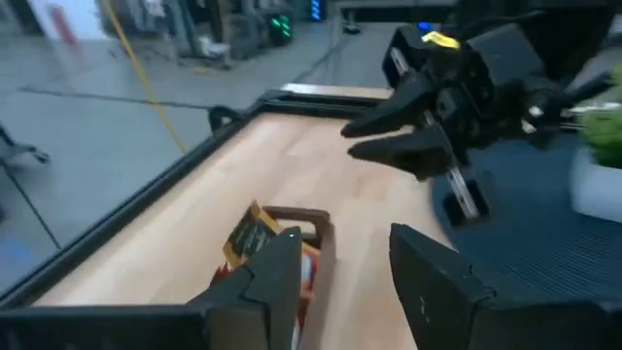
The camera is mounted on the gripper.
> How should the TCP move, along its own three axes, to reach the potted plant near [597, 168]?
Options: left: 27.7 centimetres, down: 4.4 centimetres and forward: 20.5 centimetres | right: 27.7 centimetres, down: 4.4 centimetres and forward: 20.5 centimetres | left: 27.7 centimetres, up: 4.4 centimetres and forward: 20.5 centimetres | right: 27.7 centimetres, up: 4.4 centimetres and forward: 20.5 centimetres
right: 27.7 centimetres, down: 4.4 centimetres and forward: 20.5 centimetres
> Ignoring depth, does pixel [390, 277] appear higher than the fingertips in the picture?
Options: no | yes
no
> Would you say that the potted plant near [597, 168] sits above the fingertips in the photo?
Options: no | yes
yes
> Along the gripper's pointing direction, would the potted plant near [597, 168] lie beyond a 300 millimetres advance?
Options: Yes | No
No
